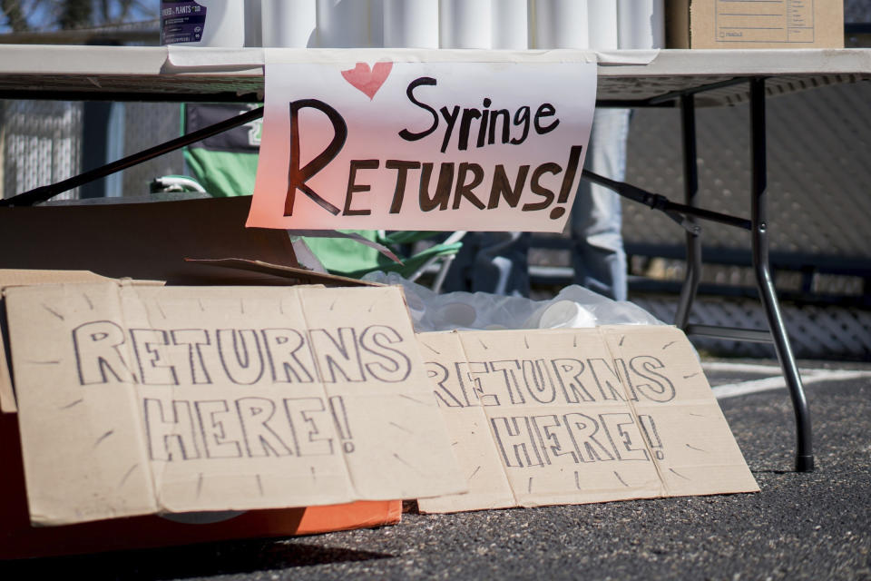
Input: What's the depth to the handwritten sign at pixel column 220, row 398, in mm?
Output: The handwritten sign at pixel column 220, row 398 sits about 2106 mm away.
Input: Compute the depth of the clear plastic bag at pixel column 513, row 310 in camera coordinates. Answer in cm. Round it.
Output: It's roughly 280 cm from the lens.
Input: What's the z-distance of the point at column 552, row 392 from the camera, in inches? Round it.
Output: Looks like 97 in.
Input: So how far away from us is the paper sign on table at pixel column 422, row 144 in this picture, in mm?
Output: The depth is 2424 mm.
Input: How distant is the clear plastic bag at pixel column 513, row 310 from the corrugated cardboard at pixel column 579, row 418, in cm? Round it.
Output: Close to 42 cm.
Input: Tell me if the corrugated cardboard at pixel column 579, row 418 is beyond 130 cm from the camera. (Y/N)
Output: Y
